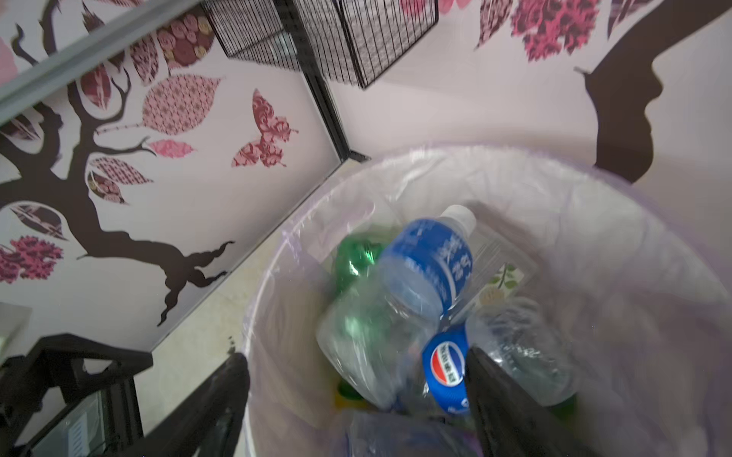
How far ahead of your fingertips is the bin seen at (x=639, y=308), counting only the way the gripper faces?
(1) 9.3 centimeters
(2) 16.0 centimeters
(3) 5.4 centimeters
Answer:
3
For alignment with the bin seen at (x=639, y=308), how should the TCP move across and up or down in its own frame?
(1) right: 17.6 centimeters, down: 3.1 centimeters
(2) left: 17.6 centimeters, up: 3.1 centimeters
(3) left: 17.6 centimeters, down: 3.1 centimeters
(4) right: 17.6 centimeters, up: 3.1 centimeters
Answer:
1
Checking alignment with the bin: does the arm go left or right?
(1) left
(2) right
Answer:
2
